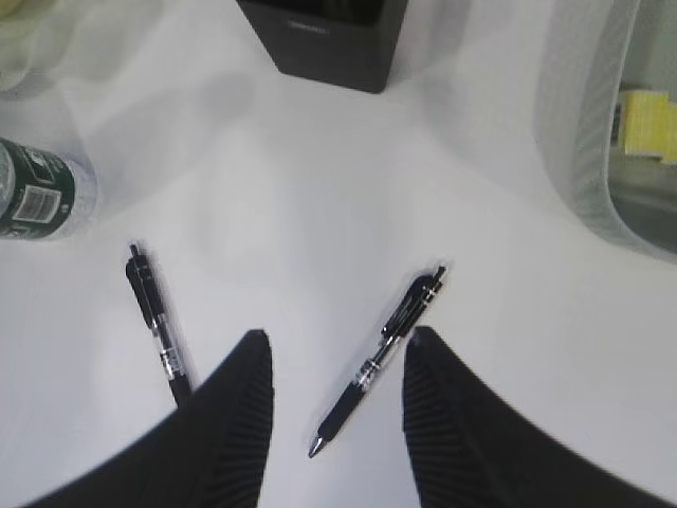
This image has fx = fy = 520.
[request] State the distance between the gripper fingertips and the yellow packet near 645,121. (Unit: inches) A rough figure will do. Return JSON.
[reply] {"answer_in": 10}
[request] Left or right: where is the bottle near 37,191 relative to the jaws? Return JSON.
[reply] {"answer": "left"}
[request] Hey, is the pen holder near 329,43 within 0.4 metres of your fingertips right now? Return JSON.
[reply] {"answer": true}
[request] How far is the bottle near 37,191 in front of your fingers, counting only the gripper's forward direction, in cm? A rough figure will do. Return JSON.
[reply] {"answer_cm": 19}
